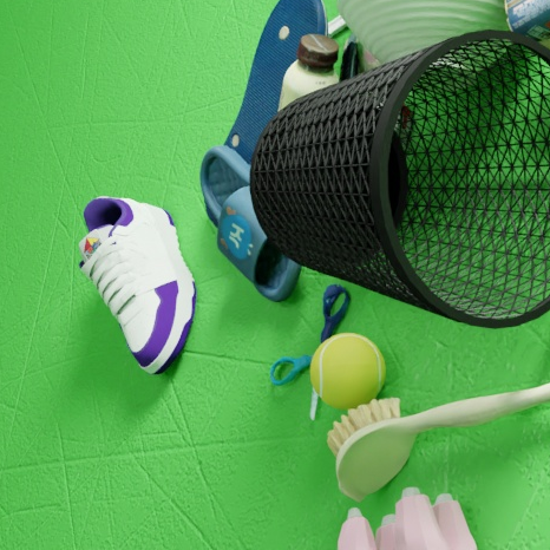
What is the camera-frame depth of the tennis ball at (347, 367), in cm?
93.8
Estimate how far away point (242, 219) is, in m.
1.095
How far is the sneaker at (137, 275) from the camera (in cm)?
123.5
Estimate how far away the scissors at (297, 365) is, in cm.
101.9
